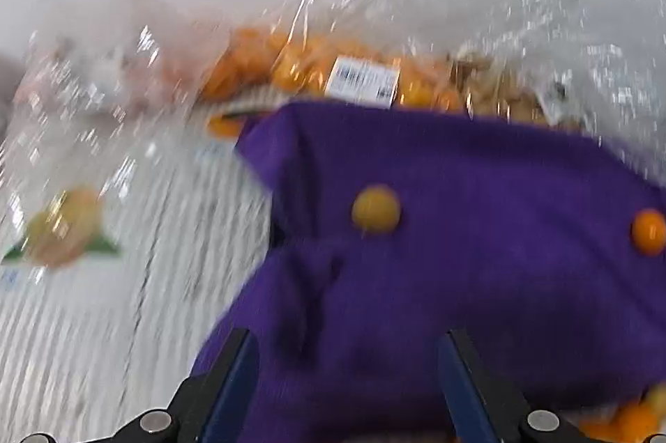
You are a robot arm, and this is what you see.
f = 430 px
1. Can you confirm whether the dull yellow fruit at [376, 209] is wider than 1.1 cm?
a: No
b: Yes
b: Yes
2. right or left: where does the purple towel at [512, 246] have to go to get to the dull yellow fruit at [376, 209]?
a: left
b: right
a: left
